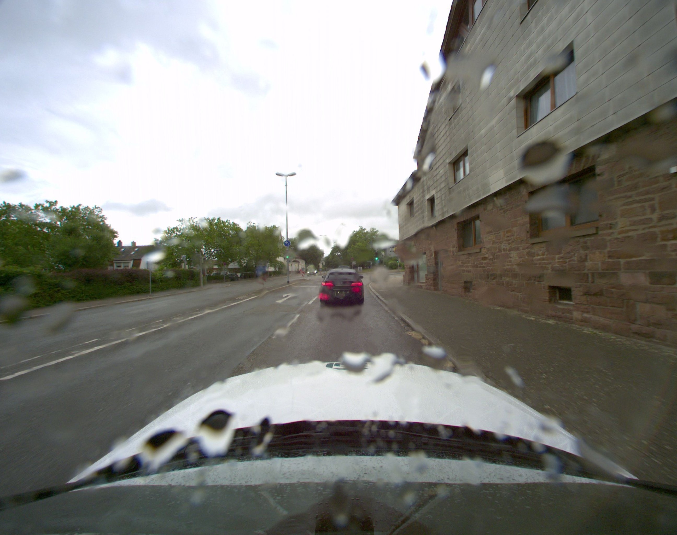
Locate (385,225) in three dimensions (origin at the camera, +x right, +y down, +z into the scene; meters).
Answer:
(4.42, -4.25, 26.68)

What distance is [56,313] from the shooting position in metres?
10.6

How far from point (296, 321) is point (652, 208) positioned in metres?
7.51

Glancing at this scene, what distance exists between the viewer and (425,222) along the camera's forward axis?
13.4m

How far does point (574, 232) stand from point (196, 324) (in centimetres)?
942

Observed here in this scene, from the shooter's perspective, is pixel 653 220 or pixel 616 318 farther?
pixel 616 318

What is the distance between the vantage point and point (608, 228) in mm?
4729

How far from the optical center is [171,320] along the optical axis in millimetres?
7433

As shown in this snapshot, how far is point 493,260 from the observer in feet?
26.9

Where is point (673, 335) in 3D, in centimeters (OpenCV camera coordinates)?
(492, 102, 377)

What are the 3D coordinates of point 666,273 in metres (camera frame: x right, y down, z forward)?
(4.90, 0.11, 3.84)

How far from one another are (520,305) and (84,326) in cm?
1222

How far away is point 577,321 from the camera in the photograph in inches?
210

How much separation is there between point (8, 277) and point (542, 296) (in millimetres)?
20760

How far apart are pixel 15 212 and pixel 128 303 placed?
46.7 metres

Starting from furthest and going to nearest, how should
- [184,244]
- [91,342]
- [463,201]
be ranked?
1. [184,244]
2. [463,201]
3. [91,342]

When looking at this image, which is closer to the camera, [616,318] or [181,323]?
[616,318]

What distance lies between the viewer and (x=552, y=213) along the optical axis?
632 cm

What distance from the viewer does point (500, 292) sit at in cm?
774

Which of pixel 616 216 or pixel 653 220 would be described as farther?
pixel 616 216

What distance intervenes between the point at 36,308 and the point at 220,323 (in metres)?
12.3

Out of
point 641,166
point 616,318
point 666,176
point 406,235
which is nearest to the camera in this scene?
point 666,176

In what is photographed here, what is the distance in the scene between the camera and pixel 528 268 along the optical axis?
674 centimetres
